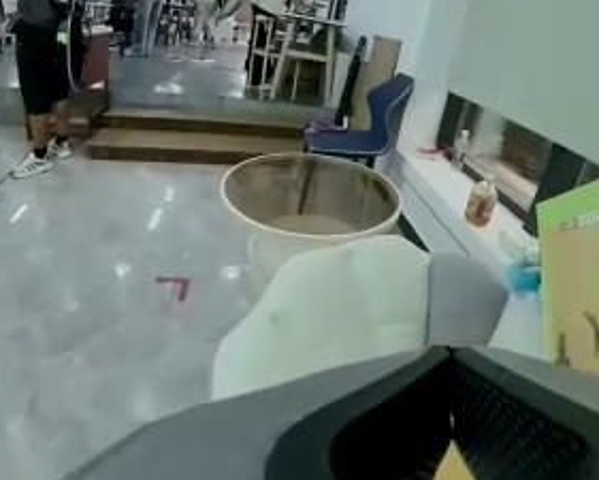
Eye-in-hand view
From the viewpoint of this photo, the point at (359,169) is 1.33 m away.
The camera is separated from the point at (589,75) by 0.64 m.
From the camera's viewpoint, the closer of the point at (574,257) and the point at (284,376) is the point at (574,257).
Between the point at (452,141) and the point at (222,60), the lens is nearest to the point at (452,141).
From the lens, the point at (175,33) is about 4.47 m away.
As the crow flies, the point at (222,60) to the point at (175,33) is 1.27 m.
